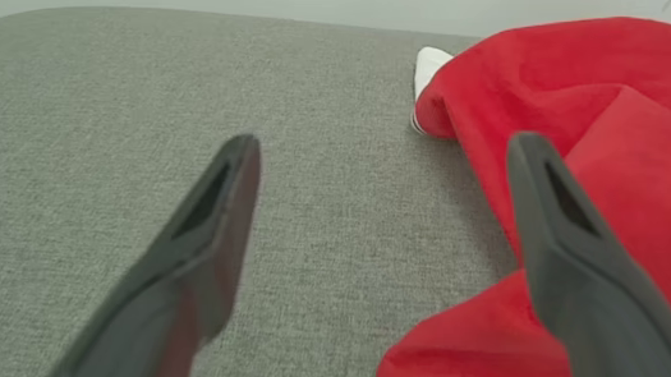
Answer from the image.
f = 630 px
Question: Depth of the spot at (221, 5) from the viewer?
Answer: about 61.8 centimetres

Question: Work out how far the spot at (611, 297) is from the camera's viewpoint.
Answer: about 7.3 centimetres

Question: Need depth of the spot at (583, 308) from the camera.
Answer: about 7.7 centimetres

Question: Give me the range from the camera to the spot at (423, 153).
Answer: about 30.2 centimetres

Question: In the actual world, the spot at (221, 5) is how far from the spot at (611, 297)?
Answer: about 59.9 centimetres

Question: Compare the spot at (24, 60) with the spot at (441, 17): which one is closer to the camera?
Answer: the spot at (24, 60)

Question: How much distance lies between the spot at (634, 51) and the spot at (24, 60), point to point?
Answer: about 35.3 centimetres

Question: Let me know the depth of the spot at (634, 51).
Answer: about 28.6 centimetres

